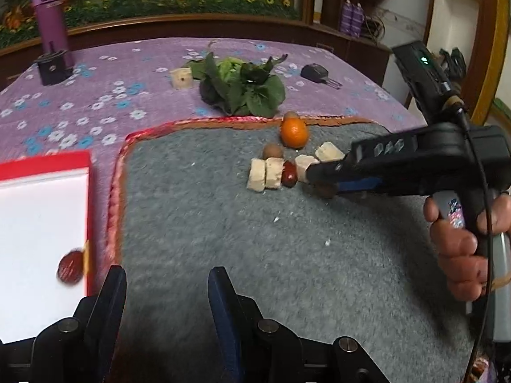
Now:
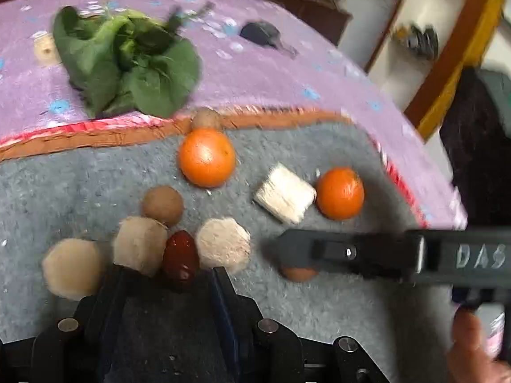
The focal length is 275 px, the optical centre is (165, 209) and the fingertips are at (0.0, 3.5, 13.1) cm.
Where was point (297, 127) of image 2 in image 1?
[341, 125]
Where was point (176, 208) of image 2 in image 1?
[280, 155]
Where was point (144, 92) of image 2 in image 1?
[254, 105]
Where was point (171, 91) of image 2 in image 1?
[270, 104]
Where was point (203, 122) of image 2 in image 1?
[291, 117]
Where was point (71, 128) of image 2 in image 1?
[219, 119]
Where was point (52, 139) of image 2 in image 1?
[210, 122]
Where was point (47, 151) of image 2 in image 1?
[209, 127]
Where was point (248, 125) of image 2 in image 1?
[312, 123]
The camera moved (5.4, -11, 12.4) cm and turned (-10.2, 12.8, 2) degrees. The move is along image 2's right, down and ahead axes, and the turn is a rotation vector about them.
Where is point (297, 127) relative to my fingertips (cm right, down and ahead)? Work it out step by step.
In image 1: (341, 125)
Lens distortion: too large to triangulate
Depth by eye ≈ 20.4 cm
Right of the camera ≈ 11.0 cm
Down from the camera ≈ -6.9 cm
From the fingertips = (right, down, depth) - fingertips = (11.0, -6.9, 20.4) - (0.0, 3.5, 13.1) = (11.0, -10.4, 7.3) cm
Would closing now pinch that exact spot? no
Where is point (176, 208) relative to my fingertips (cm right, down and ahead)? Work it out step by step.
In image 1: (280, 155)
Lens distortion: too large to triangulate
Depth by eye ≈ 13.6 cm
Right of the camera = (x - centre x) × depth / focal length = (176 - 165) × 13.6 / 275 = 0.5 cm
Down from the camera = (y - centre y) × depth / focal length = (208 - 209) × 13.6 / 275 = 0.0 cm
From the fingertips = (right, down, depth) - fingertips = (0.5, 0.0, 13.6) - (0.0, 3.5, 13.1) = (0.5, -3.5, 0.5) cm
Would closing now pinch that exact spot? no
